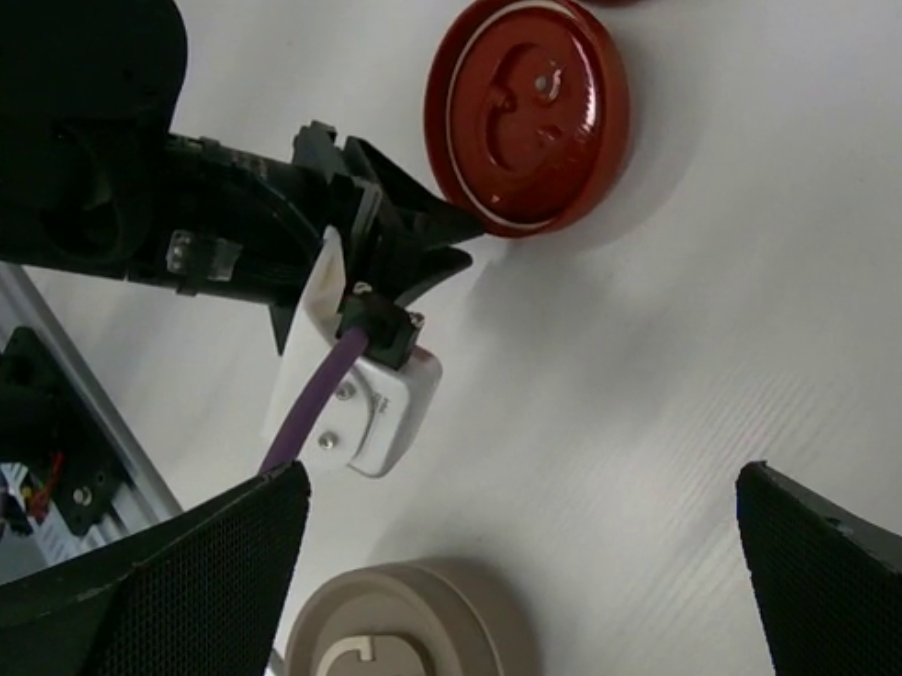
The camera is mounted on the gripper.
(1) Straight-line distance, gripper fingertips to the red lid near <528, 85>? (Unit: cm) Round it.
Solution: 26
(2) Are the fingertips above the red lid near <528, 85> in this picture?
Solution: no
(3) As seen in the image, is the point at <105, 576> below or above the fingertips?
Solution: below
